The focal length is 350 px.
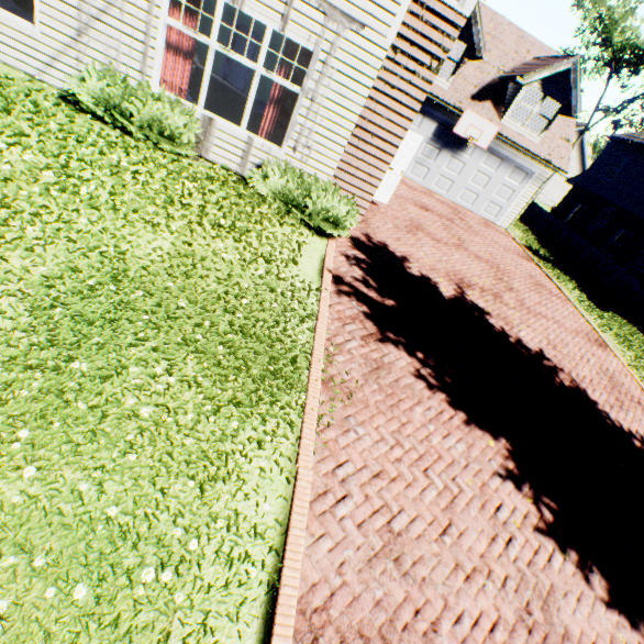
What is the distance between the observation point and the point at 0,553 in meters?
2.84

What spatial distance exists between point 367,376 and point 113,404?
3.51 metres

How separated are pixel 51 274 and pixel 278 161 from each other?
5.04m

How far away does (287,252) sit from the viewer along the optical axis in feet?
23.3

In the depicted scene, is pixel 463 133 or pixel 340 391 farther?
pixel 463 133

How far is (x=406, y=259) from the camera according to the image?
9.41 meters

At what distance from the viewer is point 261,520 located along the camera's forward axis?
377cm

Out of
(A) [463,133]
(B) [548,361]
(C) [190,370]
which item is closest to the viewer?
(C) [190,370]

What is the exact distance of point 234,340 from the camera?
5.08 m

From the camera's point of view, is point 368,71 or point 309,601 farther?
point 368,71

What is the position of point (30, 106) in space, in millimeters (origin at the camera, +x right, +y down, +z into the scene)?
(-5086, -3778, 6263)

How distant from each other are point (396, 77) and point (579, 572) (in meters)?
9.12

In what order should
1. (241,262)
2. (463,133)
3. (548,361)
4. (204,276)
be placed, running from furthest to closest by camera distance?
1. (463,133)
2. (548,361)
3. (241,262)
4. (204,276)

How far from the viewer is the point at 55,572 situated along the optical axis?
289 cm

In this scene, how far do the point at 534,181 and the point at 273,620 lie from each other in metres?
19.8

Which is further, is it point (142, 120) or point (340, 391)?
point (142, 120)

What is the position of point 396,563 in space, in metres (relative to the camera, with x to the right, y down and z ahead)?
(0.84, 2.72, 3.99)

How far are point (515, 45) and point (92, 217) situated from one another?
21.2m

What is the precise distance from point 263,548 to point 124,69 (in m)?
8.76

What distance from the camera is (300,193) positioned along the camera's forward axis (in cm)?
742

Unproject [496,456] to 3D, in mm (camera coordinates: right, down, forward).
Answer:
(2852, 2194, 5686)

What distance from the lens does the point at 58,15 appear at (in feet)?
21.8

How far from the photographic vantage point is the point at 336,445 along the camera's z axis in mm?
4680
